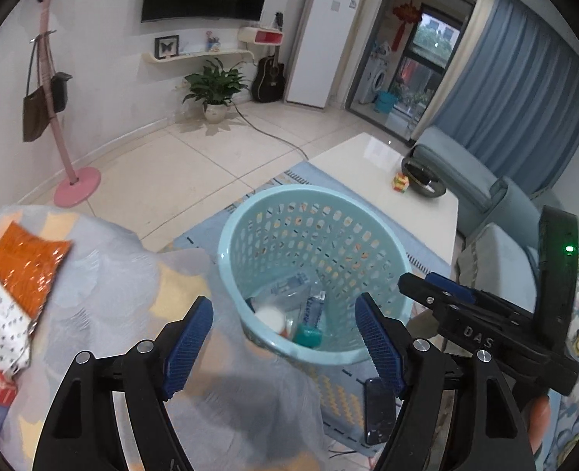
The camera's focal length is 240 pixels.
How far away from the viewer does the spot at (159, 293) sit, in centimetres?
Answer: 13.4
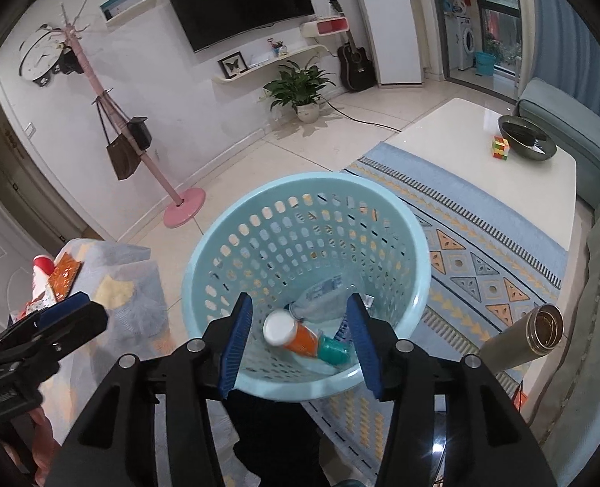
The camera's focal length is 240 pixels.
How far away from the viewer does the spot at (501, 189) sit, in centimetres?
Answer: 48.7
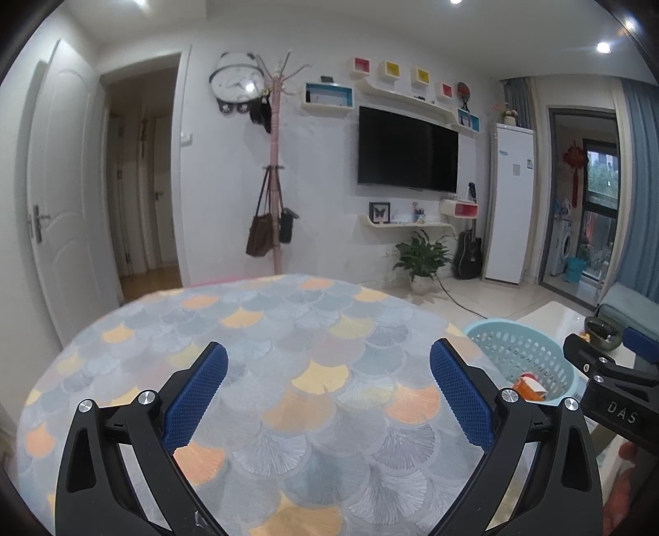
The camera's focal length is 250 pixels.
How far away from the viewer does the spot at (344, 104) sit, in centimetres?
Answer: 160.6
